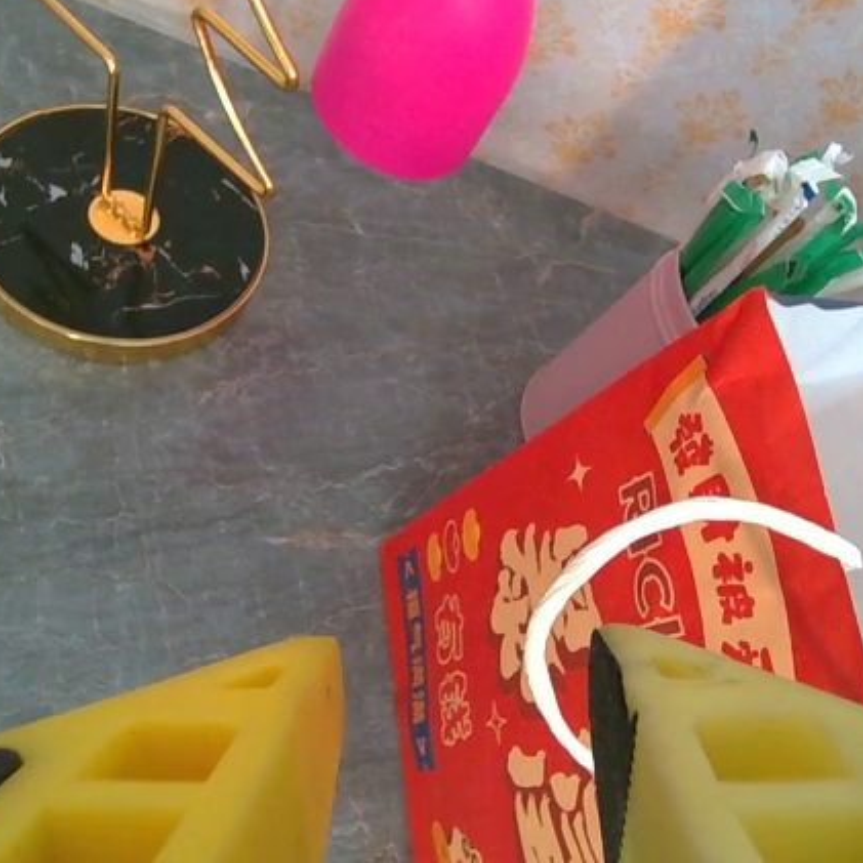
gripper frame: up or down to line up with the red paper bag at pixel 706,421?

down

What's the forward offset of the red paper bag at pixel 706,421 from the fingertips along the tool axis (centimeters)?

12.8 centimeters

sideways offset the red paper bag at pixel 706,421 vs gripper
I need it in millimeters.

67 millimeters right

